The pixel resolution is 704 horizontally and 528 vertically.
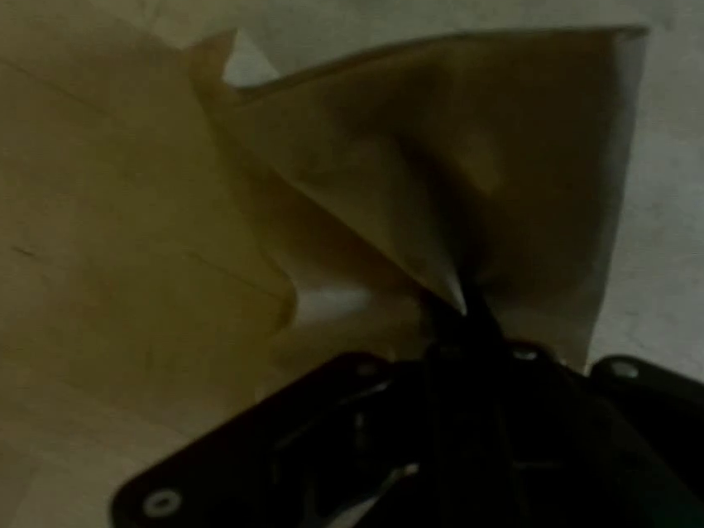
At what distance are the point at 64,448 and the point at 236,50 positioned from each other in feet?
0.39

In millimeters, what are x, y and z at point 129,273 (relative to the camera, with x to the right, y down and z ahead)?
(-61, 3, 165)

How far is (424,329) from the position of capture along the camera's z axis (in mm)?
161

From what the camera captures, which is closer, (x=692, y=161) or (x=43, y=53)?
(x=43, y=53)

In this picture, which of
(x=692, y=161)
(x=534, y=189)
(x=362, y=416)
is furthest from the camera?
(x=692, y=161)

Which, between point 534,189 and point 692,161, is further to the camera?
point 692,161

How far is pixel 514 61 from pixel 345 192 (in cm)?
5.0

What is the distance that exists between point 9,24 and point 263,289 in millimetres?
94

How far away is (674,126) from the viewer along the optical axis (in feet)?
0.58

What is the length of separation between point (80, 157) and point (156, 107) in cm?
2.4

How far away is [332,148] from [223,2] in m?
0.05

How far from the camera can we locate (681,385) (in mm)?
117

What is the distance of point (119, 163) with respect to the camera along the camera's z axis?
161 millimetres

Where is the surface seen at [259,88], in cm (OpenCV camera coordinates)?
(-2.4, -4.5, 15.4)

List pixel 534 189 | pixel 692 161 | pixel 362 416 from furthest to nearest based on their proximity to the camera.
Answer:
1. pixel 692 161
2. pixel 534 189
3. pixel 362 416

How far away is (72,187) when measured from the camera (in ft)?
0.53

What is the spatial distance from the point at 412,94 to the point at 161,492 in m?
0.10

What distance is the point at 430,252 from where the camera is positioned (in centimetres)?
15.4

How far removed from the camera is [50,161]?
15.8cm

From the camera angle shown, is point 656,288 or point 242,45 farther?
point 656,288

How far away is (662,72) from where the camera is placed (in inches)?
6.87

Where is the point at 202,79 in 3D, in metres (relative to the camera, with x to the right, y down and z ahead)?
(-0.039, -0.049, 0.158)

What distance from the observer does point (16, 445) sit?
16.7cm
